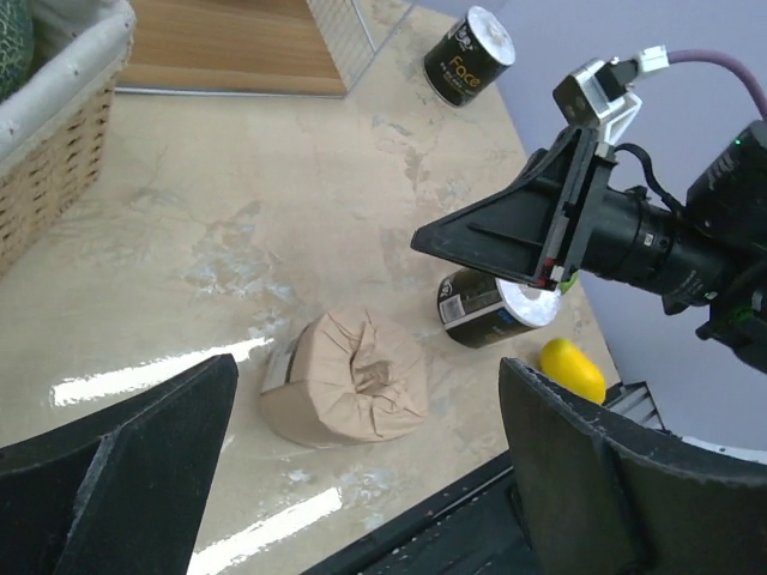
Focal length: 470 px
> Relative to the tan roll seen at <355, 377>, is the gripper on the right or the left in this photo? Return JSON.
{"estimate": "right"}
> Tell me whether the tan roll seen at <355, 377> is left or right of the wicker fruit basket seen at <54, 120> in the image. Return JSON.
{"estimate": "right"}
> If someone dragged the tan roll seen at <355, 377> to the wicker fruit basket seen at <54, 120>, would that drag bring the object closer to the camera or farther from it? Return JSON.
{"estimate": "closer"}
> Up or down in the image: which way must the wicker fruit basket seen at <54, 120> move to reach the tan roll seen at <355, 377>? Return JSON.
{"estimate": "down"}
